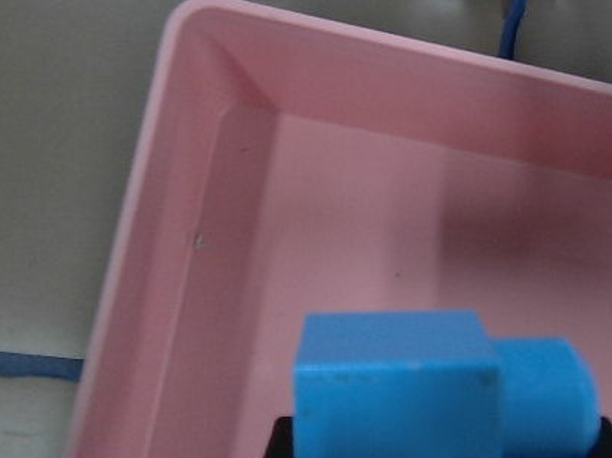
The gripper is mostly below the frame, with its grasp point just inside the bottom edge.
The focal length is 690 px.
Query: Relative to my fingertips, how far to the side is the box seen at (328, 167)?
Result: Left 4.5 cm.
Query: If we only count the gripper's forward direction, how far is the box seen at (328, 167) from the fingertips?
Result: Approx. 16.6 cm.
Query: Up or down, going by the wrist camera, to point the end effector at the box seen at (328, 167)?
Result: Up.
